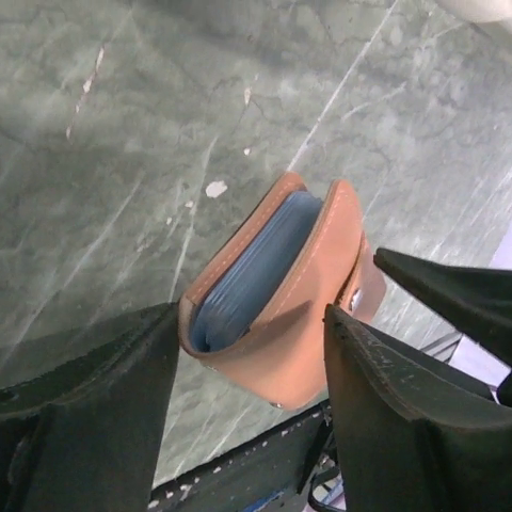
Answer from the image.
1. sideways offset the card holder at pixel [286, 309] vs gripper
Measure in centimetres. Tell me briefly.
Close to 1.2 cm right.
2. please estimate depth for the card holder
Measure in centimetres. Answer in a sentence.
It's roughly 14.8 cm from the lens.
